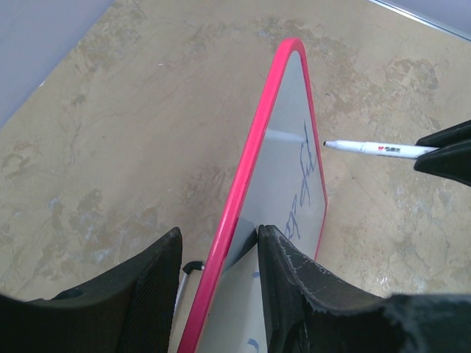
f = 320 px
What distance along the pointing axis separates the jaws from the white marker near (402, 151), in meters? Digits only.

0.085

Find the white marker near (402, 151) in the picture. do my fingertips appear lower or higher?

lower

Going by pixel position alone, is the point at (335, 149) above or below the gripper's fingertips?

above

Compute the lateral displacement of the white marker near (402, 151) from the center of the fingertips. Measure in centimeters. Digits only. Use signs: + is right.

12.4

